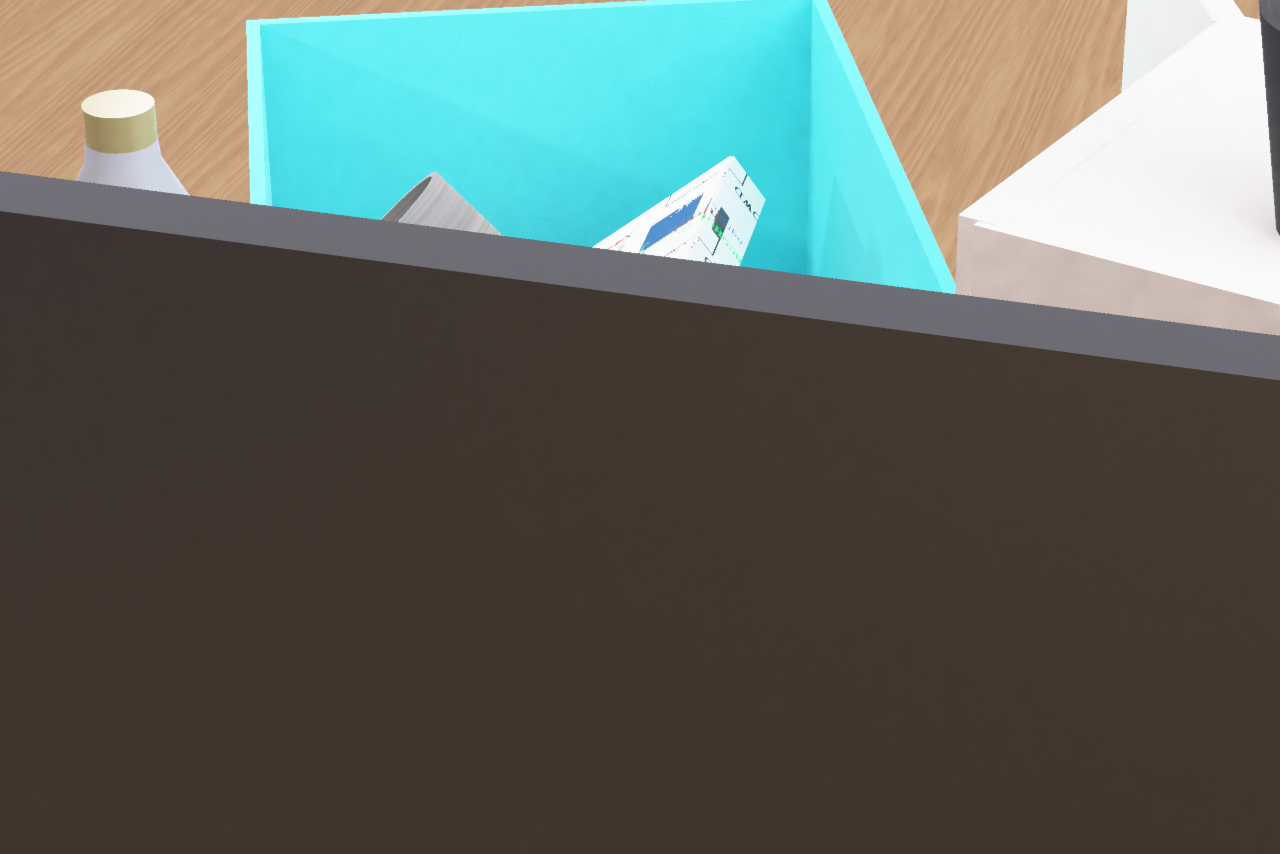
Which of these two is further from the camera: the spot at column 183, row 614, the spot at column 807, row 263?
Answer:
the spot at column 807, row 263
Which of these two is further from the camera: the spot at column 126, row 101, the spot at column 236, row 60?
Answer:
the spot at column 236, row 60
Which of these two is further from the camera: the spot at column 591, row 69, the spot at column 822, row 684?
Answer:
the spot at column 591, row 69
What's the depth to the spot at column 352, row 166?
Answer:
approx. 170 cm
